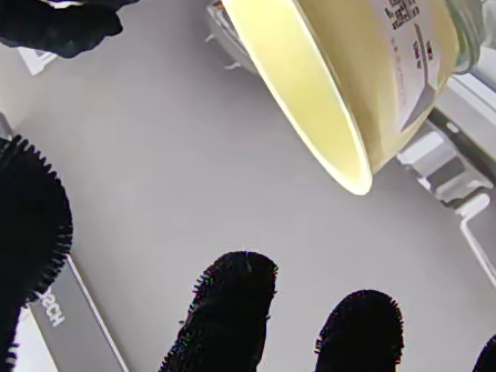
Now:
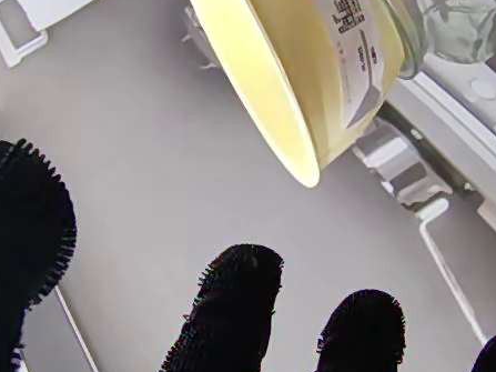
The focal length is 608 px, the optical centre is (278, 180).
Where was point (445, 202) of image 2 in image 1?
[486, 198]
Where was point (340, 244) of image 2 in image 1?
[376, 245]
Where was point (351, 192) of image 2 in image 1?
[386, 190]
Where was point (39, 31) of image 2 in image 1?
hidden
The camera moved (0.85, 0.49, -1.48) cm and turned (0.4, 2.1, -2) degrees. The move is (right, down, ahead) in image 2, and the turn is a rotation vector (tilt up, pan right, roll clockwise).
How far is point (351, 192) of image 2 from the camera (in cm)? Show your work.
Same point in image 1: (386, 190)
Lens distortion: small
With the camera's turn undone = (386, 190) rotated by (-0.4, -2.1, 2) degrees = (363, 198)
Parallax in x = 363 - 351 = 12 px
Pixels from centre = 363 - 278 = 85 px
Depth = (focal length * move right - pixels from centre * move ahead) / parallax = (608 * 0.85 - 85 * (-1.48)) / 12 = (516.8 - (-125.8)) / 12 = 642.6 / 12 = 53.6 cm
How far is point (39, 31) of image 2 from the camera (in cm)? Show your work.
Same point in image 1: hidden, so can't triangulate
Depth: about 73.4 cm
